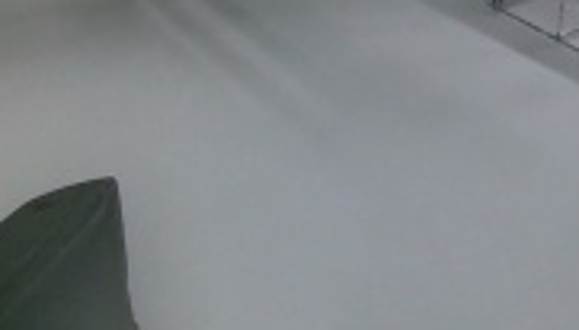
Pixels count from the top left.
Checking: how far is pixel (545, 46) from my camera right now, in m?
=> 0.302 metres.
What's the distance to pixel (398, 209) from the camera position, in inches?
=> 9.0 inches.
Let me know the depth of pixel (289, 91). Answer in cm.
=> 29.8 centimetres.
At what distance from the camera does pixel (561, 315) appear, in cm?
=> 18.6 centimetres.
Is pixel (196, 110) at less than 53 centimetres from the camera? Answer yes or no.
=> Yes.
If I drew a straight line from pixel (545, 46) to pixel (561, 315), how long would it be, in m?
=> 0.155 metres.
